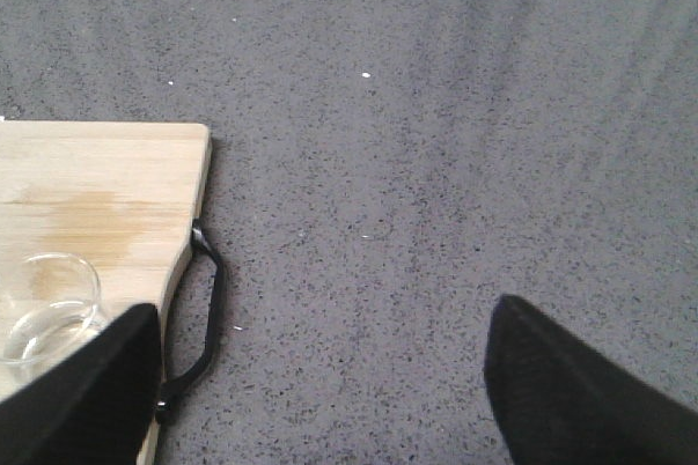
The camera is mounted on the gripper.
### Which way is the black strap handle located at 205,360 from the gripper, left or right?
left

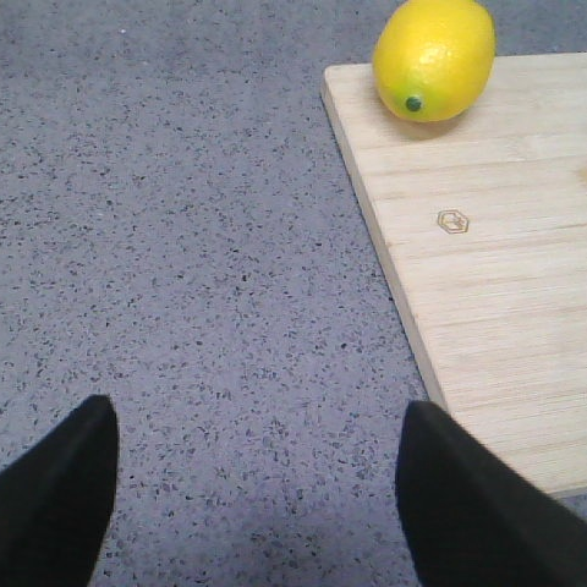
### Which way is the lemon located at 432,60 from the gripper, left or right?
right

